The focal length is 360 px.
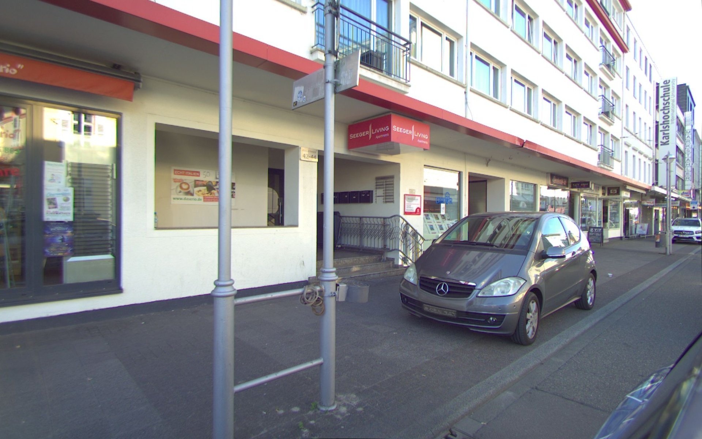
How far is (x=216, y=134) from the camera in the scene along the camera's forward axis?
6144mm

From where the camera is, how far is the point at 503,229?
6116 millimetres

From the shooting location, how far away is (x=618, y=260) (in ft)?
41.2

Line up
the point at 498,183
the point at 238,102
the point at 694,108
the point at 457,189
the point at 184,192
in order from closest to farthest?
the point at 238,102 → the point at 184,192 → the point at 457,189 → the point at 498,183 → the point at 694,108

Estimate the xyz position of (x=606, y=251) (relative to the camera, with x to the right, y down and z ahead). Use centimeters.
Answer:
(1147, 152, 1602)

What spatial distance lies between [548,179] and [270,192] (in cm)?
1267

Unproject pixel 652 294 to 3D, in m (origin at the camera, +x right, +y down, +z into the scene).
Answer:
(6.12, 1.53, 7.25)

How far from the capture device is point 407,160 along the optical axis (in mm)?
9190

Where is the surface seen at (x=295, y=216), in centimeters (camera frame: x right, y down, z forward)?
(-99, 3, 709)

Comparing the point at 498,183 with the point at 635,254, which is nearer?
the point at 498,183

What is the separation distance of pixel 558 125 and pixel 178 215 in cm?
1709

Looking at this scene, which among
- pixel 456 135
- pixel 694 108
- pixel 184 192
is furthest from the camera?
pixel 694 108

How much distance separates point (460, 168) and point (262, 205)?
6018 mm

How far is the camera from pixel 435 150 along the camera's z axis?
1003 centimetres

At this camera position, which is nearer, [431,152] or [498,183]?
[431,152]

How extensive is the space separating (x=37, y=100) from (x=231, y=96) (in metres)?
3.86

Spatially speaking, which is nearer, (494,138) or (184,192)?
(184,192)

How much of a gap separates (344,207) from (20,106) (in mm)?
7431

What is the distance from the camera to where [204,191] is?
306 inches

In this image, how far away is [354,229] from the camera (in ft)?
33.0

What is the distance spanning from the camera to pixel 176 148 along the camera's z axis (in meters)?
7.40

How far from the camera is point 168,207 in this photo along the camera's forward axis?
7.30 metres

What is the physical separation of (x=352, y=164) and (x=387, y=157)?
1863 millimetres
